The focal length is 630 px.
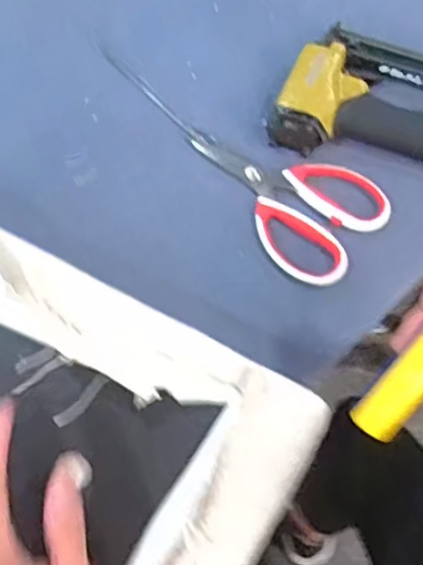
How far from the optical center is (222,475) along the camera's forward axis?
1.254ft

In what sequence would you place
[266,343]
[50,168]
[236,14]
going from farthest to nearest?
[236,14], [50,168], [266,343]

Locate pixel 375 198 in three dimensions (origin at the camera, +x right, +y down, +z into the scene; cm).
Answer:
(14.0, -7.1, 52.6)

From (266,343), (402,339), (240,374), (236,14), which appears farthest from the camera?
(236,14)

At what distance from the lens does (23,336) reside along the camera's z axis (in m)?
0.44

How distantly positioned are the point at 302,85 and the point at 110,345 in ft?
0.93

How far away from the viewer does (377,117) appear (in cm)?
56.6

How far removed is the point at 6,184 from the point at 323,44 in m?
0.31

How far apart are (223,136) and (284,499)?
0.32m

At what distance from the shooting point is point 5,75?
59.2 cm

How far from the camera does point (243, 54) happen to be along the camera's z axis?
612mm

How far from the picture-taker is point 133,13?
622 mm

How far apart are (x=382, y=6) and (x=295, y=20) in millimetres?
107

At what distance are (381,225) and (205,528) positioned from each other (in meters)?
0.28

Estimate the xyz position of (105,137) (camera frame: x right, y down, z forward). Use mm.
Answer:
(-93, -129, 569)

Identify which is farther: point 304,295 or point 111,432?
point 304,295

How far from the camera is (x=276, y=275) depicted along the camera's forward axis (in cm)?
50.9

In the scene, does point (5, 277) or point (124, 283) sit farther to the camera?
point (124, 283)

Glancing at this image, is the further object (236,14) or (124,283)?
(236,14)

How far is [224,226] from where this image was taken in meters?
0.53

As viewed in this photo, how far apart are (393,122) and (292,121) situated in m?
0.10

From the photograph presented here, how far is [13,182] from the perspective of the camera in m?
0.56

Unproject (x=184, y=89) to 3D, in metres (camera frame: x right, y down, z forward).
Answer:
(-0.024, -0.179, 0.591)
